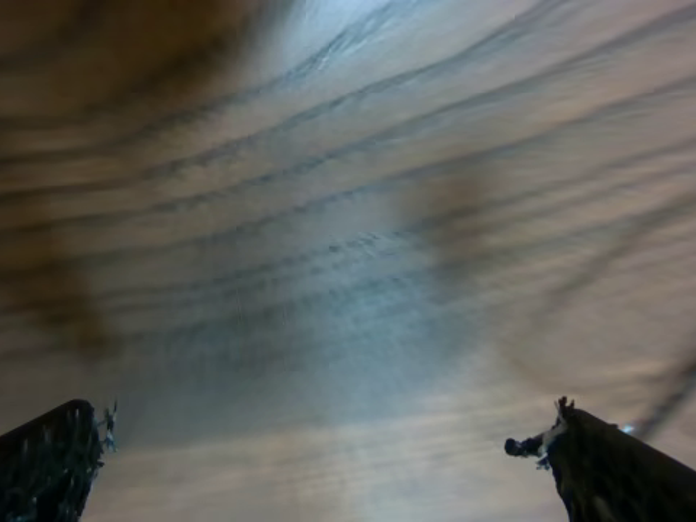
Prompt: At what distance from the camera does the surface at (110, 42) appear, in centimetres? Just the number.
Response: 7.0

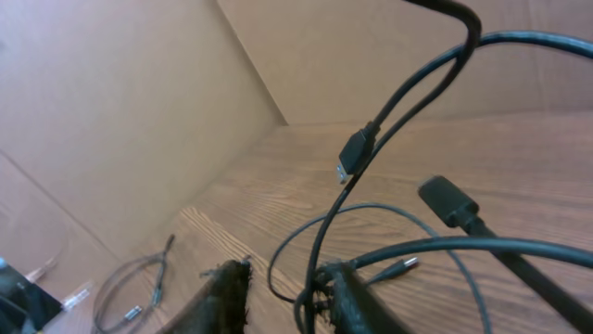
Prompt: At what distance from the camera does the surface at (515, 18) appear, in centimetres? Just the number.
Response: 36.6

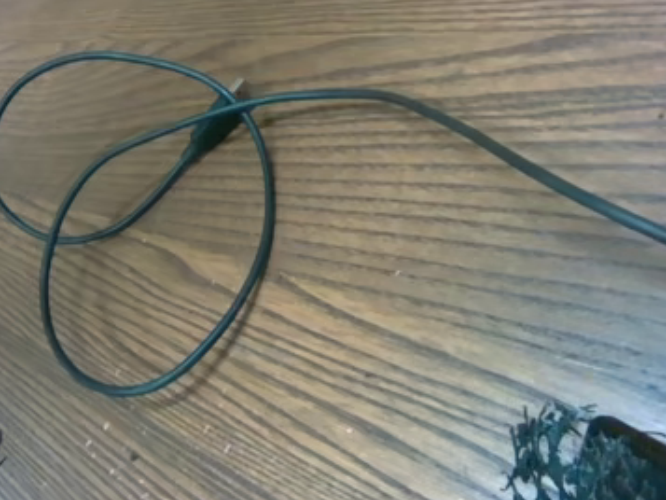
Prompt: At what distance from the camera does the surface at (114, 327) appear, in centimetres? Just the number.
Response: 27.3

